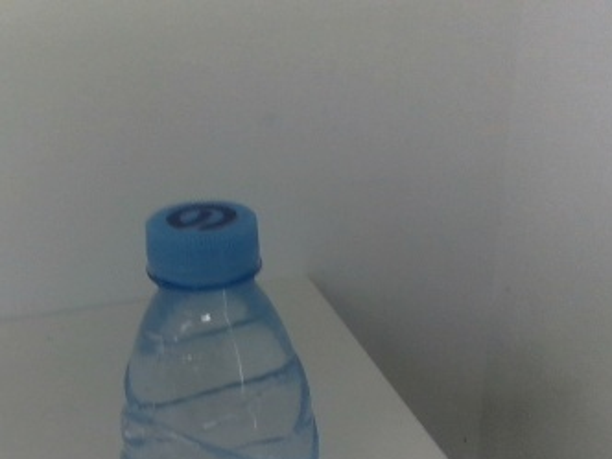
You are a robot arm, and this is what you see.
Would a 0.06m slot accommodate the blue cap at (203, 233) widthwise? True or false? true
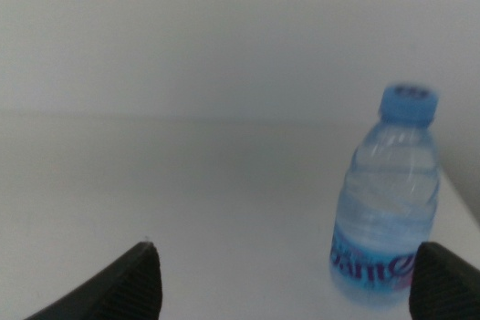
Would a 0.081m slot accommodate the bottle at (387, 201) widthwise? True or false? true
